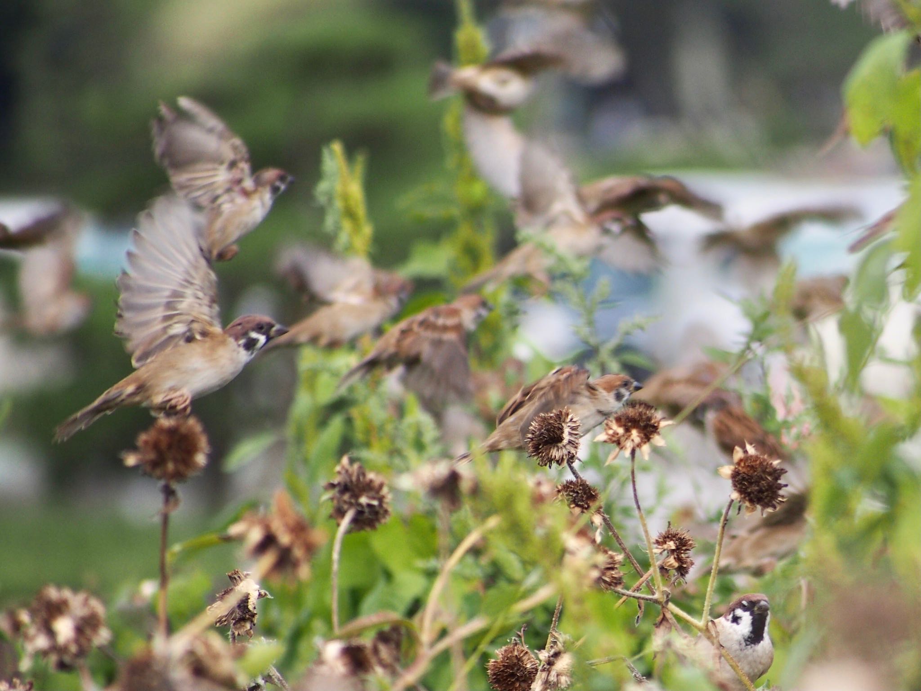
Q: How far would I have to move to get from the green leaf at pixel (875, 86) to the spot at (749, 493) in a straight line? Answer in cm. Round it. Answer in a sentence.
A: Taking depth into account, the green leaf at pixel (875, 86) and the spot at (749, 493) are 21 cm apart.
Q: Is it the case that the spot at (177, 467) lies farther from the camera than the perched sparrow at pixel (173, 322)?
A: No.
Q: Work out which of the spot at (442, 349) and the green leaf at pixel (875, 86) is closer to the camera. Answer in a sentence.
A: Of the spot at (442, 349) and the green leaf at pixel (875, 86), the camera is closer to the green leaf at pixel (875, 86).
Q: Can you estimate how far the spot at (177, 467) is from the perched sparrow at pixel (173, 322)? Answer in cm. Round it. Answer in a sentence.
A: Measured point to point, the perched sparrow at pixel (173, 322) and the spot at (177, 467) are 27 cm apart.
